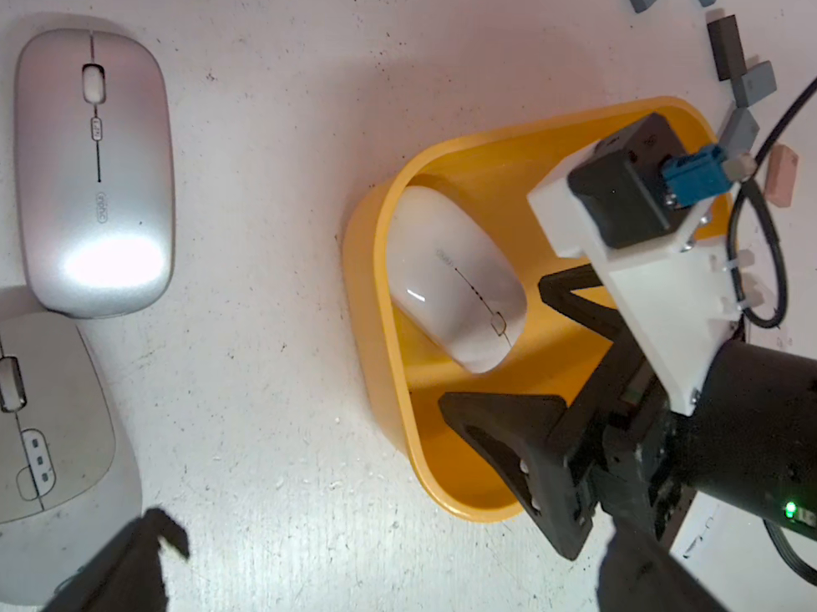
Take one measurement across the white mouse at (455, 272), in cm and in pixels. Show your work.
Actual size ≈ 6.0 cm
Edges: (411, 319), (489, 238)
Apparent size = √((489 - 411)² + (319 - 238)²) = 112 px
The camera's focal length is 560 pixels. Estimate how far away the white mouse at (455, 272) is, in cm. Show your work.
Depth = focal length × actual size / apparent size = 560 × 6.0 / 112 = 30.0 cm
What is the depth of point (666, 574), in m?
0.08
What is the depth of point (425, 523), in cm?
31.1
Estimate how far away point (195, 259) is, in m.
0.26
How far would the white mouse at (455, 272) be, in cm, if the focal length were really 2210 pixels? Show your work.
Depth = focal length × actual size / apparent size = 2210 × 6.0 / 112 = 118.4 cm
